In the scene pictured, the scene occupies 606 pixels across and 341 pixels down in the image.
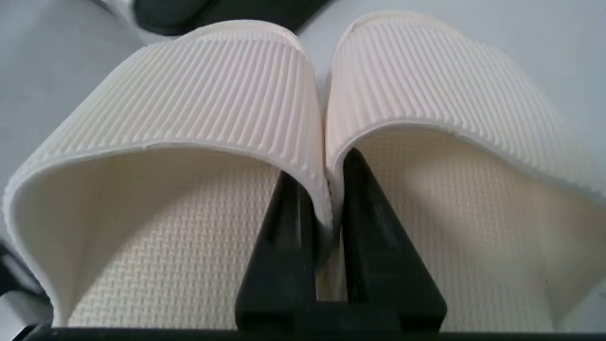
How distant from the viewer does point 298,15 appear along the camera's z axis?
29.2 centimetres

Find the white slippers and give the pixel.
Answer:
(189, 142)
